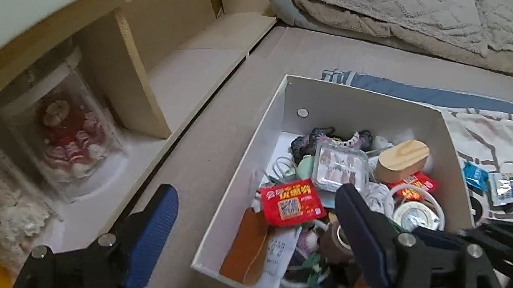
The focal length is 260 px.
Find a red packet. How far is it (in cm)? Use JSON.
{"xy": [293, 203], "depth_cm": 27.4}
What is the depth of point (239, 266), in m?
0.24
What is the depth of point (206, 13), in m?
0.89
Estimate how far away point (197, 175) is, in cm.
41.6
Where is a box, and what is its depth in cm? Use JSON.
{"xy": [302, 104], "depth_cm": 41.0}
